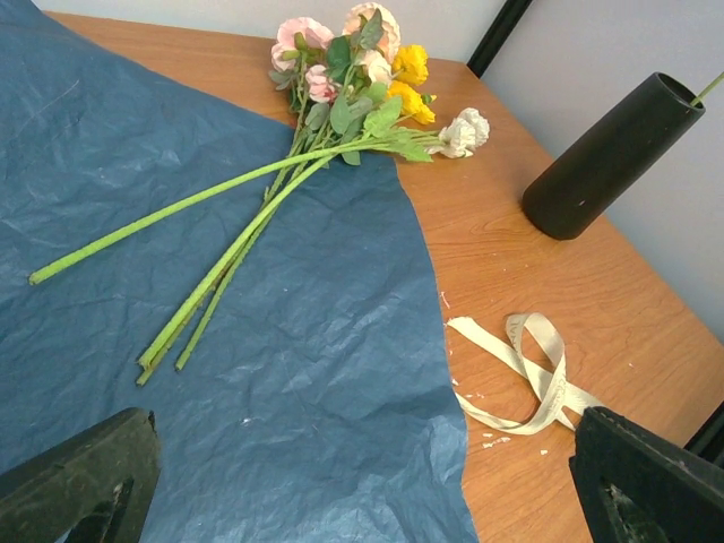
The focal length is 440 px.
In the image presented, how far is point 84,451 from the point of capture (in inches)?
2.80

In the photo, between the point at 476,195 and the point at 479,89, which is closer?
the point at 476,195

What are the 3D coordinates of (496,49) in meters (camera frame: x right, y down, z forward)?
(0.271, -0.441, 0.865)

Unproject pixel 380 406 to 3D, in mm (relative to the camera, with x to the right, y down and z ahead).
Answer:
(17, 105, 347)

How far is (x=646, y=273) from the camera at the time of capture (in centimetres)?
66.0

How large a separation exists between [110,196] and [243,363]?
0.179 meters

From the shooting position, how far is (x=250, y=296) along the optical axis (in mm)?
362

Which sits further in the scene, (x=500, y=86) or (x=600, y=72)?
(x=500, y=86)

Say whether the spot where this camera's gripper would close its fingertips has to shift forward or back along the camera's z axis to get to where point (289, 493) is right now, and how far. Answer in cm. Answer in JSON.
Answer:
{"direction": "forward", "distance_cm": 18.3}

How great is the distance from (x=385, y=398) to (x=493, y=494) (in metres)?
0.114

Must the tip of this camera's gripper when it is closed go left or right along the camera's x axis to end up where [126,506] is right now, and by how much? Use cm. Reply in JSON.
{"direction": "left", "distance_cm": 4.5}

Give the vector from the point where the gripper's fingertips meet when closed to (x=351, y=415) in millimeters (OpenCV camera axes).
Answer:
(-7, 73, 237)

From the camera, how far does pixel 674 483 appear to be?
0.208 ft

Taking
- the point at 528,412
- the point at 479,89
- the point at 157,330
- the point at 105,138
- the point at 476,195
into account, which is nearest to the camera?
the point at 157,330

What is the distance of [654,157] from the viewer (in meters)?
0.507

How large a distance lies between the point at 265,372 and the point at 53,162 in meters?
0.230

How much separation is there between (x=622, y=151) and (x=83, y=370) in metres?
0.571

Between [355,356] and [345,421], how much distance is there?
57 mm

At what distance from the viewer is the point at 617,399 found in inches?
18.51

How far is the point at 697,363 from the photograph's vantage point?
57.3cm

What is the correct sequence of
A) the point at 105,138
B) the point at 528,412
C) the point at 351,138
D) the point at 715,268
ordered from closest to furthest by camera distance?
the point at 105,138 → the point at 528,412 → the point at 351,138 → the point at 715,268

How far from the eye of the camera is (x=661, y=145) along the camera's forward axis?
0.493 meters

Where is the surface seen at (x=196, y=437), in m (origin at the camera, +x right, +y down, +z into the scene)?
(-0.104, 0.106, 0.283)

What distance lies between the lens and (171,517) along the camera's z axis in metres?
0.251

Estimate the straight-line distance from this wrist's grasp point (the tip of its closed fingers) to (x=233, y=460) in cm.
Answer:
22.0

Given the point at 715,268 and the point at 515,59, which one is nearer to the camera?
the point at 715,268

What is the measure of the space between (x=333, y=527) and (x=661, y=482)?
25.0cm
